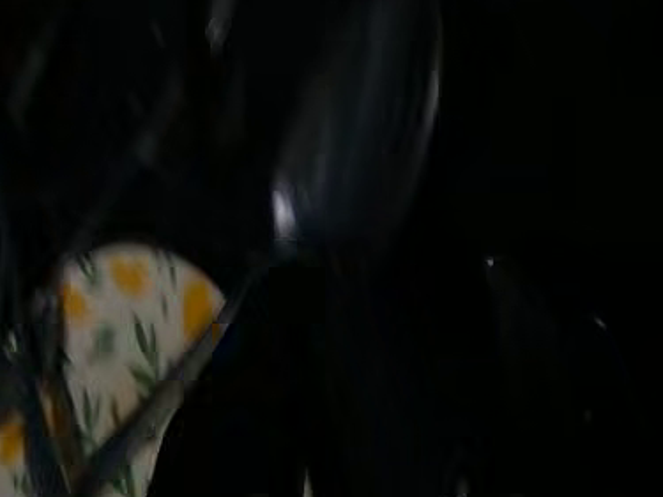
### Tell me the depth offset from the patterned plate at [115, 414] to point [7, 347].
Roughly 2.0 inches.

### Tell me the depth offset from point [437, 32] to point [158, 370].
Roughly 2.6 inches.

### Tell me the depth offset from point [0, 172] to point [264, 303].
Roughly -8.5 inches.

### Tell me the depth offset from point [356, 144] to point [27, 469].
Roughly 3.7 inches.

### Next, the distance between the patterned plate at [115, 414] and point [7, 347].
Roughly 2.9 inches.

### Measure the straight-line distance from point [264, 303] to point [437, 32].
Roughly 2.7 inches.

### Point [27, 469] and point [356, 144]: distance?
Roughly 6.5 inches.

